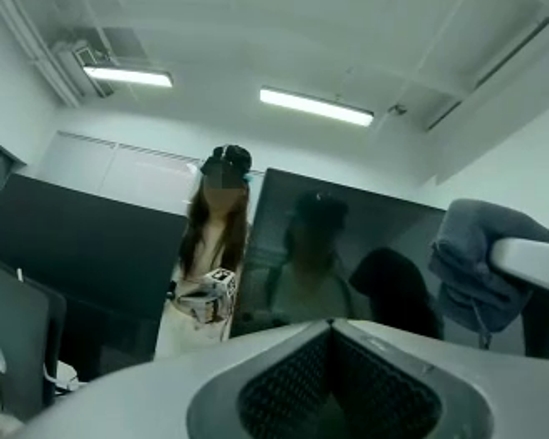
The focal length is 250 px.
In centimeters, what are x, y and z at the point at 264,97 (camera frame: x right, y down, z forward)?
(-12.9, -120.3, 234.4)

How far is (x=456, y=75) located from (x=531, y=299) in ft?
10.93

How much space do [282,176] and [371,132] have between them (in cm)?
336.2

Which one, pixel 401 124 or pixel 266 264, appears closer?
pixel 266 264

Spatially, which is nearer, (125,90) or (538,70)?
(538,70)

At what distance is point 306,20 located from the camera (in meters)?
2.14

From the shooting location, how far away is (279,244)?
21.5 centimetres

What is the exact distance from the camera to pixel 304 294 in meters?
0.20

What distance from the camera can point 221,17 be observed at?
2244mm

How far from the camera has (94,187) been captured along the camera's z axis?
2.89 meters

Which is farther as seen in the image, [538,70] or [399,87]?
[399,87]

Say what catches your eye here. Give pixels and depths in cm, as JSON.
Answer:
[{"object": "monitor", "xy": [322, 266], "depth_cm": 21.2}, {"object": "cloth", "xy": [481, 267], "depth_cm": 12.8}]

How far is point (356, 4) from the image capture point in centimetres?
180.2

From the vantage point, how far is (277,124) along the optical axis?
3.15 m

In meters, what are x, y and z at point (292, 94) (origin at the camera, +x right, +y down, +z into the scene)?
(0.147, -1.203, 2.243)

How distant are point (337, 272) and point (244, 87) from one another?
11.907 ft

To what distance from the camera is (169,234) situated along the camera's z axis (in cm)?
53.6

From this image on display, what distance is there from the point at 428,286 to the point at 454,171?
3.09 m
